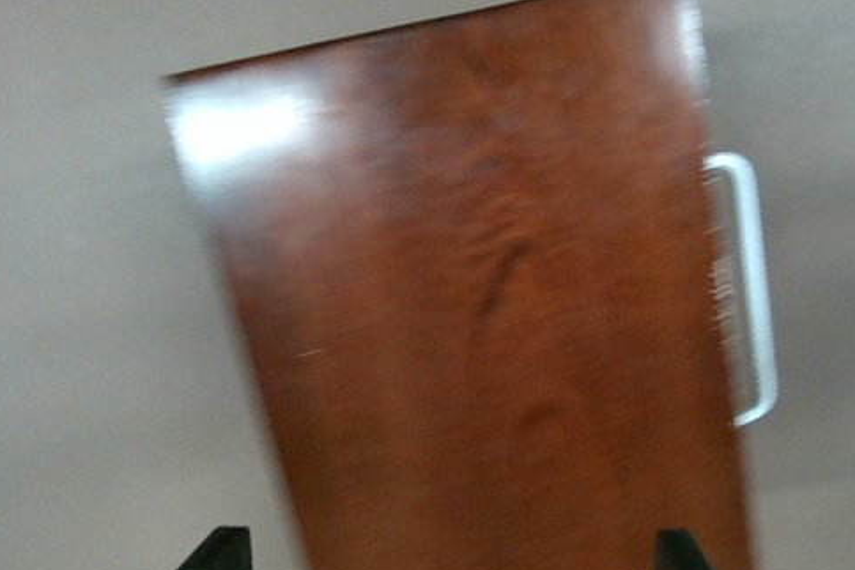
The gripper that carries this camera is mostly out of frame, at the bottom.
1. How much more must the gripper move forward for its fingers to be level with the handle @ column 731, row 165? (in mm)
About 242 millimetres.
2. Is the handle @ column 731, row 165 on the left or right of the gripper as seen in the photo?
The answer is right.
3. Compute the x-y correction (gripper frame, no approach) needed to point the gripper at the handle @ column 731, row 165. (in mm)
It's 146 millimetres to the right and 122 millimetres up.
